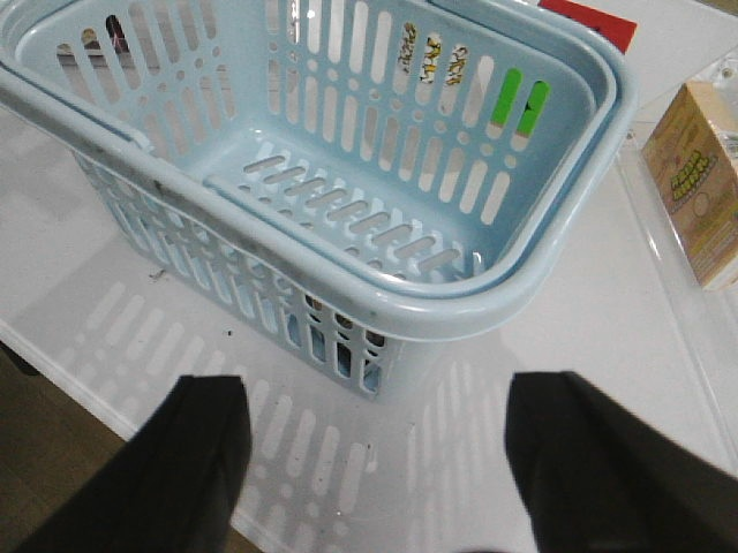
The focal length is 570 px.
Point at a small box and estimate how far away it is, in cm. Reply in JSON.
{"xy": [687, 150], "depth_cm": 47.1}
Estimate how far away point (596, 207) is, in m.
0.507
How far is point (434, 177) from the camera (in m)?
0.444
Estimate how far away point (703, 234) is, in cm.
44.9
